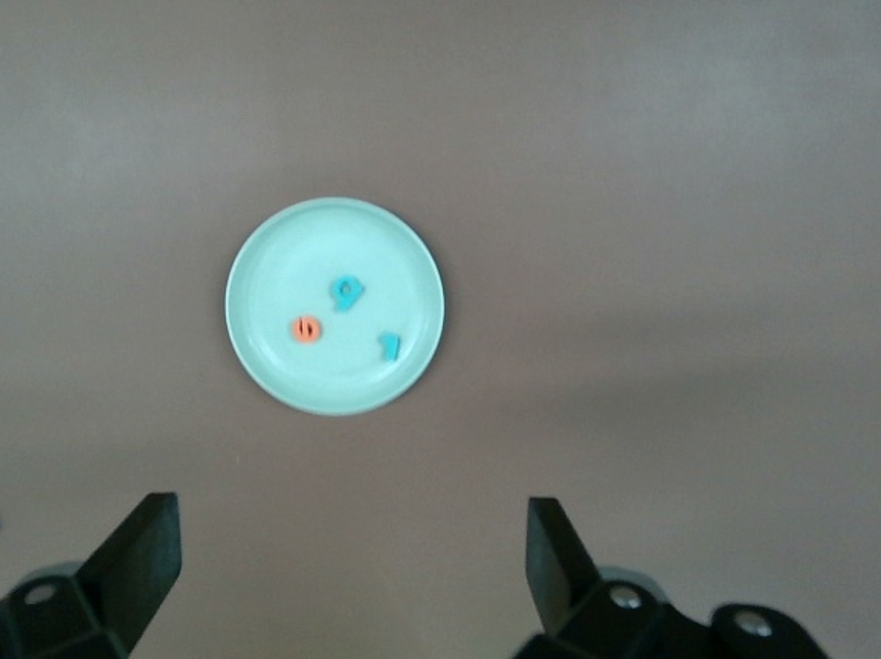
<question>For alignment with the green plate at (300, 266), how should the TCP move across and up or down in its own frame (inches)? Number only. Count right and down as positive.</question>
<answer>-3.0, -1.6</answer>
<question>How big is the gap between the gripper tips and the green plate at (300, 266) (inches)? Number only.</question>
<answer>15.9</answer>
